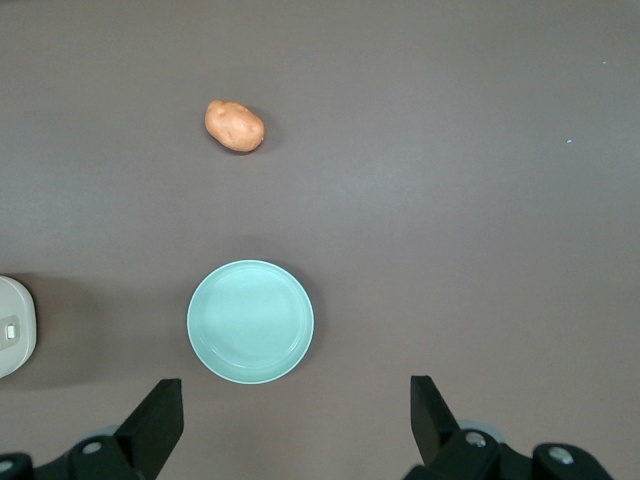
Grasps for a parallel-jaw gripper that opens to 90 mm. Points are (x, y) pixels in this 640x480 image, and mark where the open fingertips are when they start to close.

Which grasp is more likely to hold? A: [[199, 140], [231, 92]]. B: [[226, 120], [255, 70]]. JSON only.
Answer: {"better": "A", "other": "finger_hits_object"}

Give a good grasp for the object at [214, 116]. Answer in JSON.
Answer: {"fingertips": [[220, 151], [249, 104]]}

